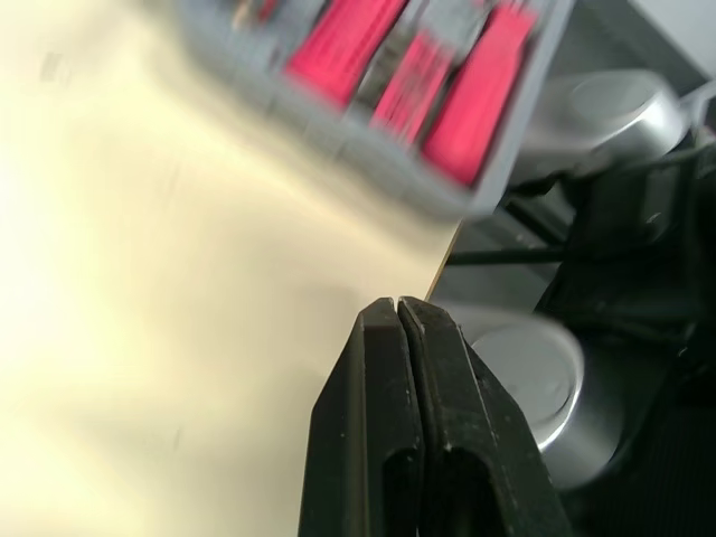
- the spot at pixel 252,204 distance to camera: 5.5 inches
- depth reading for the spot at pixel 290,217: 5.7 inches
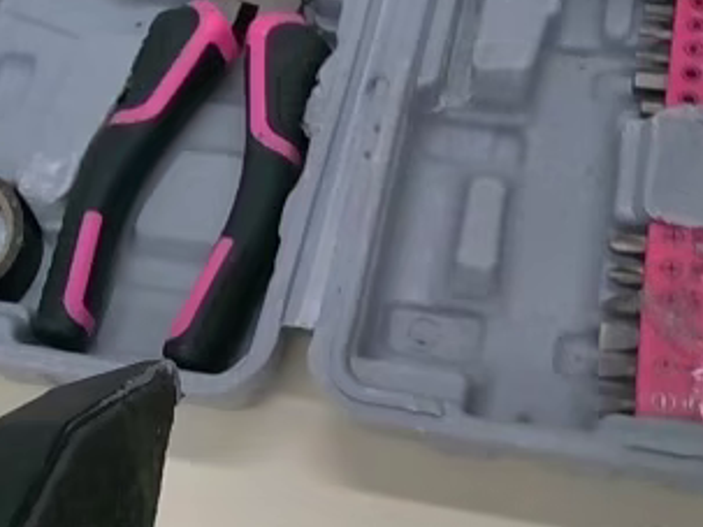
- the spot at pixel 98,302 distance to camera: 8.7 inches
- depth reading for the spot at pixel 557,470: 7.7 inches
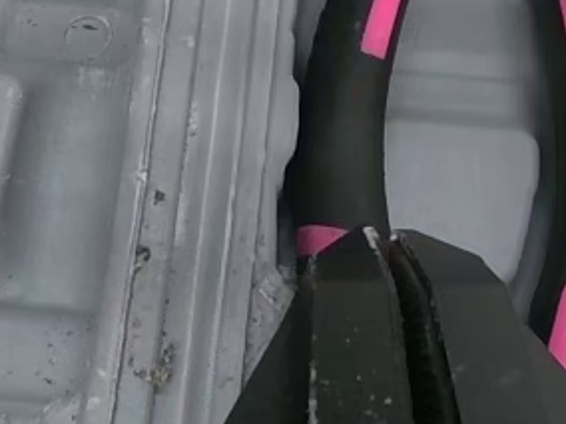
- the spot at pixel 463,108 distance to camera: 4.9 inches
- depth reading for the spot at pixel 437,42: 5.1 inches
